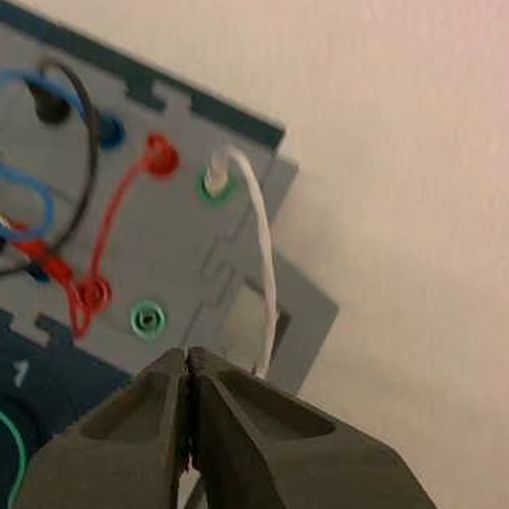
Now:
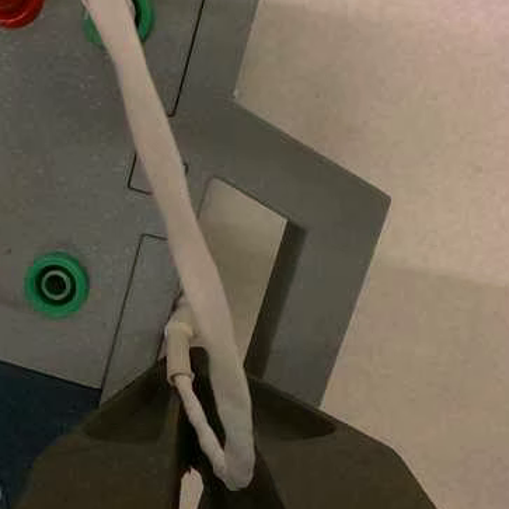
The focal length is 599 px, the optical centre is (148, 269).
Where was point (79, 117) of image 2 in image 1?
[181, 230]
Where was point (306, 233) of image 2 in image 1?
[291, 318]
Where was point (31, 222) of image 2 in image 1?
[141, 281]
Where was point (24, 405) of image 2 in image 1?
[108, 389]
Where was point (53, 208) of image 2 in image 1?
[156, 276]
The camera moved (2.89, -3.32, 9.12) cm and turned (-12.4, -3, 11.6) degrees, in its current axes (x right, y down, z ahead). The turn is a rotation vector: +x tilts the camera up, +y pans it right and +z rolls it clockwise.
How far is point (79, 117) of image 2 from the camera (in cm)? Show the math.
In image 1: (181, 230)
Lens distortion: small
Without the rotation = (181, 230) rotated by (12.4, 3, -11.6) degrees = (192, 87)
Disparity in x = 192 - 79 = 113 px
Pixels from centre = 192 - 148 = 44 px
Depth = (focal length · move right - pixels from centre · move ahead) / disparity = (599 · 2.89 - 44 · 9.12) / 113 = (1731.11 - 401.28) / 113 = 1329.83 / 113 = 11.8 cm
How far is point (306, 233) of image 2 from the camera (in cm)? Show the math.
In image 1: (291, 318)
Lens distortion: small
Without the rotation = (291, 318) rotated by (12.4, 3, -11.6) degrees = (320, 154)
Disparity in y = 154 - 233 = -79 px
Pixels from centre = 154 - 269 = -115 px
Depth = (focal length · move down - pixels from centre · move ahead) / disparity = (599 · (-3.32) - (-115) · 9.12) / (-79) = (-1988.68 - (-1048.8)) / (-79) = -939.88 / (-79) = 11.9 cm
